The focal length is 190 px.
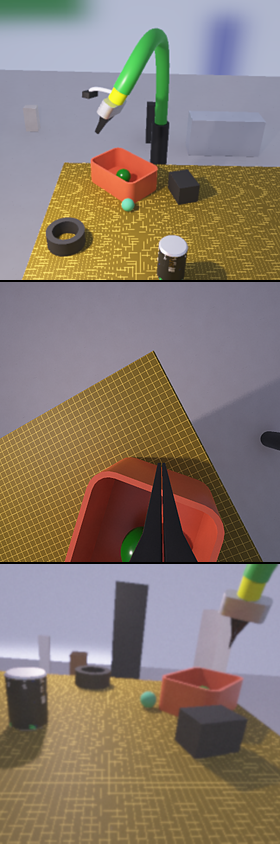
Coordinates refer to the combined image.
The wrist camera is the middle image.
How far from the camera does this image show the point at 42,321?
1.375m

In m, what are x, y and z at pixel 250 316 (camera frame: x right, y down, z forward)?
(0.641, -0.608, 1.063)

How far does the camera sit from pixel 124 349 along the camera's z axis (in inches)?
48.75

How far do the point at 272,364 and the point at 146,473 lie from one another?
45.50 inches

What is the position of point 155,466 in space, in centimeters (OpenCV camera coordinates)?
(2.5, 6.6, 28.3)

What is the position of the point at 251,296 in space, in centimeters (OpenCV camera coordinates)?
(64.7, -72.2, 106.2)

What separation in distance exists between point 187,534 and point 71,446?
0.745ft

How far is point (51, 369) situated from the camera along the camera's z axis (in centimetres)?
135.9

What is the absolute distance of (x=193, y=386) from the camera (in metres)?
1.138

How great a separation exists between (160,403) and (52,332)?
53.68 inches

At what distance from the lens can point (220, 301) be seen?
1.103 meters

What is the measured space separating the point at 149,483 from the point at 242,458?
3.458 ft

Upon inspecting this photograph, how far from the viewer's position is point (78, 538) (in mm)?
228

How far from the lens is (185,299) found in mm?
1149

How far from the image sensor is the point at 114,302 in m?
1.255

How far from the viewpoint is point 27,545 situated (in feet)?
1.126
